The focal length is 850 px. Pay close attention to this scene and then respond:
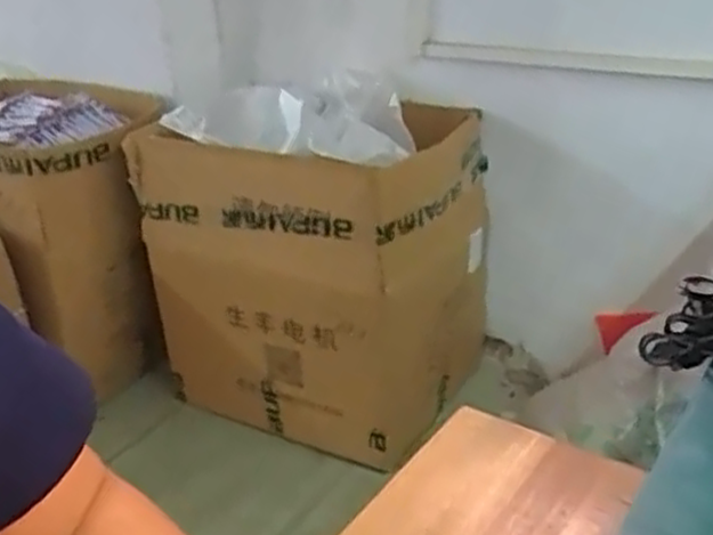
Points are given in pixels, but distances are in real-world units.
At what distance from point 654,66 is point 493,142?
1.257ft

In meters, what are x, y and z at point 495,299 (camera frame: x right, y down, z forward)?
(0.283, 0.065, 1.737)

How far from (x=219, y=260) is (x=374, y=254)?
0.321 metres

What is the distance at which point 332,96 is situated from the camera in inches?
63.42

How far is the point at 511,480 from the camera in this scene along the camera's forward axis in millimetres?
804

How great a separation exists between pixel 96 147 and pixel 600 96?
0.908 meters

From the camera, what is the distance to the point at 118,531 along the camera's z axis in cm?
38.1

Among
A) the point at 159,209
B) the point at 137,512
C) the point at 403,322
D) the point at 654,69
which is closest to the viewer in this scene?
the point at 137,512

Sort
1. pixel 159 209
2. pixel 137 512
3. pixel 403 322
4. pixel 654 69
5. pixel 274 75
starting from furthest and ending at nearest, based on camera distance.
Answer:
pixel 274 75, pixel 159 209, pixel 403 322, pixel 654 69, pixel 137 512

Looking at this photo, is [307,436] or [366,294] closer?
[366,294]

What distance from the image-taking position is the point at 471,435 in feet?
2.826

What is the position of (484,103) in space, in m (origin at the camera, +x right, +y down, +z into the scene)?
(0.230, -0.296, 1.526)

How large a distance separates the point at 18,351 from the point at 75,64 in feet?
6.102

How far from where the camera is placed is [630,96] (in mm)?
1344

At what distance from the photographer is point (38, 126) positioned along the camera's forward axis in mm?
1630

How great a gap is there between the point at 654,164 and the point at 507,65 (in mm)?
297

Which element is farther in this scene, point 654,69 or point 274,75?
point 274,75

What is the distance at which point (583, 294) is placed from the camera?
1.660 metres

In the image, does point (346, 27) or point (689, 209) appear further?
point (346, 27)

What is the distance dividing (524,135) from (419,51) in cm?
25.5

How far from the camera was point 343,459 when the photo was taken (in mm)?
1543

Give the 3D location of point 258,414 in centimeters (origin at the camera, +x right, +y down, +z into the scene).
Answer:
(-19.0, 28.4, 163.6)

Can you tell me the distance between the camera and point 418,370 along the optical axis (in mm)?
1480
